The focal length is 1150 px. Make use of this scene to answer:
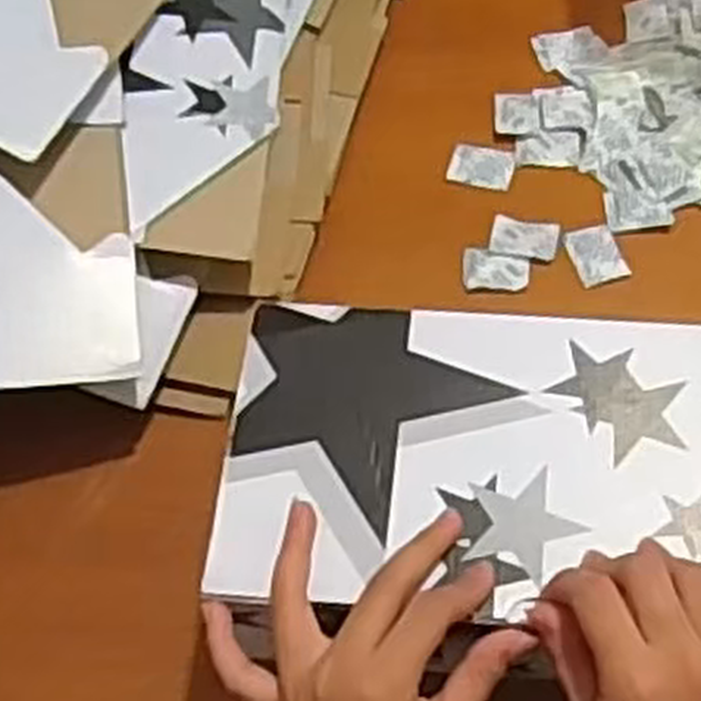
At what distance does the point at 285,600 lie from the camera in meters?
0.48

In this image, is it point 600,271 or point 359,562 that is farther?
point 600,271

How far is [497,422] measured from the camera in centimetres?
52.4

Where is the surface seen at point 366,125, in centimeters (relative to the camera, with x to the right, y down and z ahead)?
(1.2, -14.2, 72.7)

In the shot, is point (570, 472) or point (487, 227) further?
point (487, 227)

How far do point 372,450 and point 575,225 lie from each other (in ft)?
0.78

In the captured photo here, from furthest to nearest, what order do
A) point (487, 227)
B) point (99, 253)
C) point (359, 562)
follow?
1. point (487, 227)
2. point (99, 253)
3. point (359, 562)

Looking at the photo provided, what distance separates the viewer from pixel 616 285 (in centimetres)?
66.4

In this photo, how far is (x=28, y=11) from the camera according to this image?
0.64 m

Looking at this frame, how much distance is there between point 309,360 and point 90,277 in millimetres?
138

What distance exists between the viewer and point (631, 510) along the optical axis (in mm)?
493

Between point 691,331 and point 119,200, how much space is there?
1.009ft

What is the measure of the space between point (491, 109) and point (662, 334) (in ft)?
0.84

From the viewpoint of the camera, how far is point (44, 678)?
59.5 centimetres

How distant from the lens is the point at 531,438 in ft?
1.70

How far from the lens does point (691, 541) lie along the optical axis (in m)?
0.48

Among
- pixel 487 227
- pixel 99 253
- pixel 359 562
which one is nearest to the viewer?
pixel 359 562

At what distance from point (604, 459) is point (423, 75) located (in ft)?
1.10

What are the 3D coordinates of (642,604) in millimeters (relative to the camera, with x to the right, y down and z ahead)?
(112, 97, 431)

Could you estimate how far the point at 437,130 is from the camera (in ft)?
2.39

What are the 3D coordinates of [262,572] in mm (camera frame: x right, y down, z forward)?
(-36, 94, 499)

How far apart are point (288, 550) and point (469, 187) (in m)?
0.30
